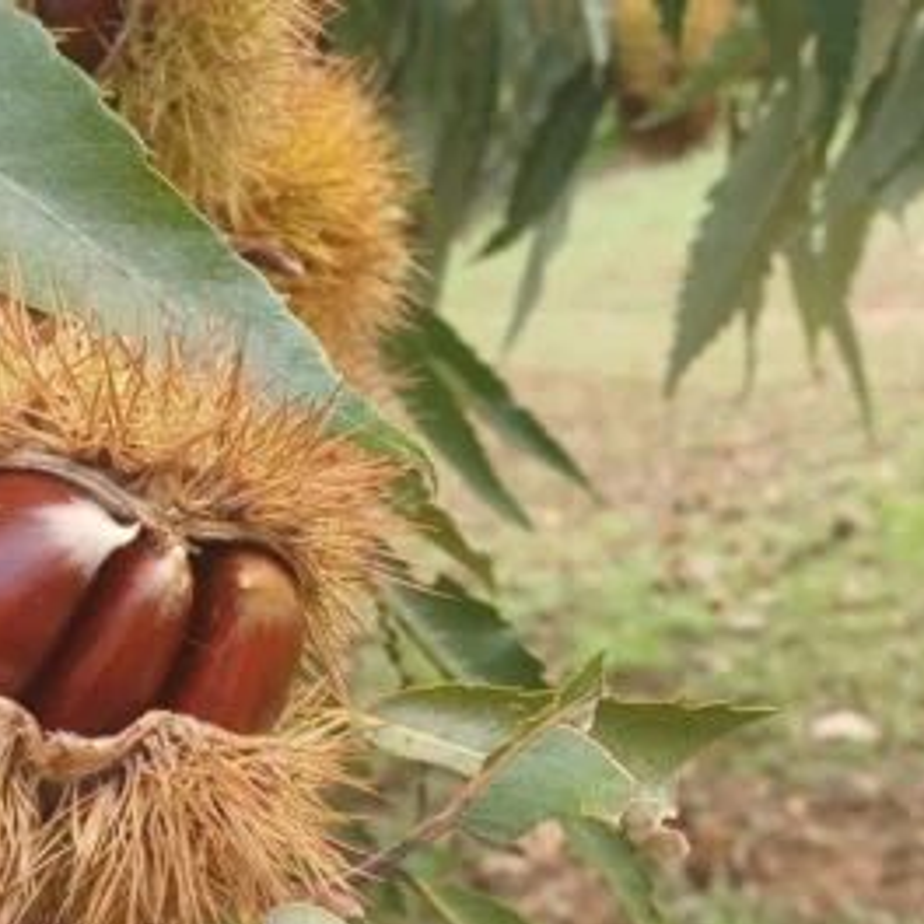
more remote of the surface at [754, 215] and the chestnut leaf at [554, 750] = The surface at [754, 215].
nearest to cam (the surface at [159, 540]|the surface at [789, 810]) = The surface at [159, 540].
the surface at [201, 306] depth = 15.1 in.
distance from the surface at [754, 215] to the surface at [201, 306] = 16.8 in.
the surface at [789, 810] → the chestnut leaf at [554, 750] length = 33.9 in.
